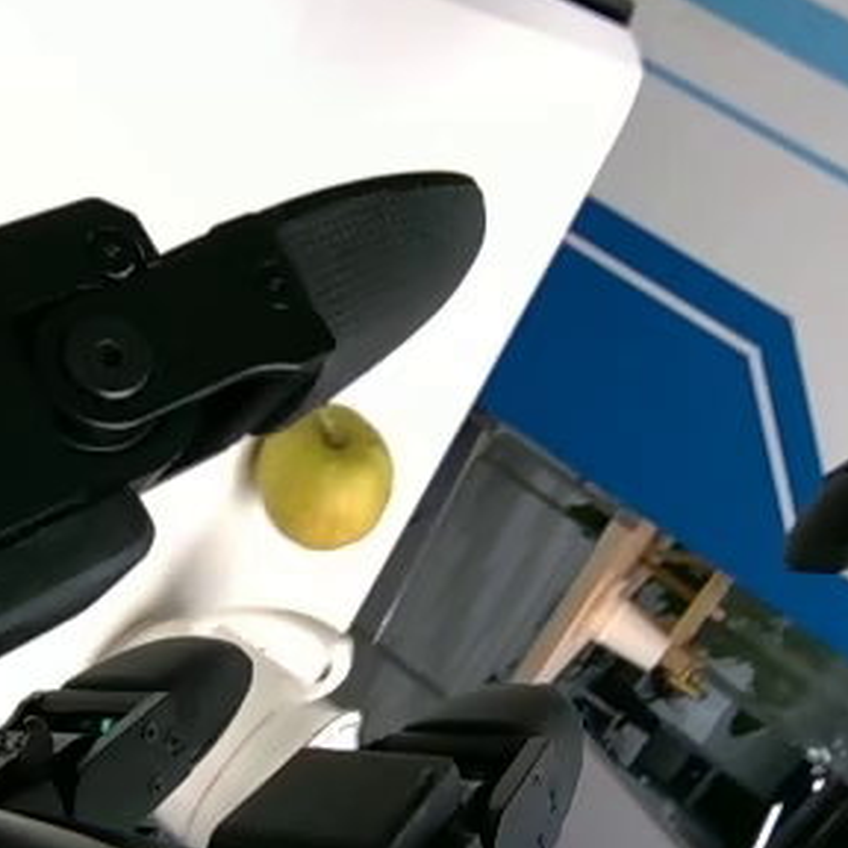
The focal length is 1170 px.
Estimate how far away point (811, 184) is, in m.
1.103
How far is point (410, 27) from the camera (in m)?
0.393
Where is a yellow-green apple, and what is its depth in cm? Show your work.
Pixel: (325, 478)
Edges: (263, 513), (389, 450)
Apparent size = √((389 − 263)² + (513 − 450)²) = 141 px
Physical size ≈ 6.1 cm
Distance from the camera = focal length × physical size / apparent size = 1170 × 6.1 / 141 = 50.6 cm
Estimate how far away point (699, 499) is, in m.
1.214
